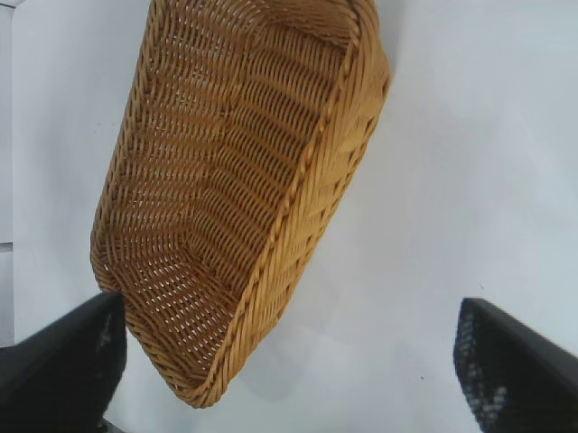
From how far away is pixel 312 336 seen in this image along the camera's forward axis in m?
0.360

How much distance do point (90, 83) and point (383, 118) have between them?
1.231ft

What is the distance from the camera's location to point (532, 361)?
0.090 metres

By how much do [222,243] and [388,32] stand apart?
0.716 ft

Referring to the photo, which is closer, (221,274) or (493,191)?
(493,191)

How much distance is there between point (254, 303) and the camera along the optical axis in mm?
264

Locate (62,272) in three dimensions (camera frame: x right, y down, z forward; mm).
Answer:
(-296, 82, 588)

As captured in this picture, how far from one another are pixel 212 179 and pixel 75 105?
0.845 feet

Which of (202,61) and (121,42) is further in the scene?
(121,42)

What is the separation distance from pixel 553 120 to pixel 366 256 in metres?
0.142

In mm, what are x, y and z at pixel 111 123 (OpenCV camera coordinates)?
(-204, -94, 510)

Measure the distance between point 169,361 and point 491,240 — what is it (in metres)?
0.232

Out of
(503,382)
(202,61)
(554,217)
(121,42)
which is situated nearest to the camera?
(503,382)

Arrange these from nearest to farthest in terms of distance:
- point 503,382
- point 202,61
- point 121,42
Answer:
1. point 503,382
2. point 202,61
3. point 121,42

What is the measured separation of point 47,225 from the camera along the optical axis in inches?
23.90

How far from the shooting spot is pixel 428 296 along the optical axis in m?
0.302

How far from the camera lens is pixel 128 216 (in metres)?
0.377

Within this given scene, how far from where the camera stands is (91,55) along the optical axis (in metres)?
0.526

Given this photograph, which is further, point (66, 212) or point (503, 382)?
point (66, 212)

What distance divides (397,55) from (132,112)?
0.196 meters

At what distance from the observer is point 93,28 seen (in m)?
0.521

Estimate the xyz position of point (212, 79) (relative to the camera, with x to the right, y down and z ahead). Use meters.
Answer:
(-0.066, -0.103, 0.368)

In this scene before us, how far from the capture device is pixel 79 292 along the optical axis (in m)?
0.567
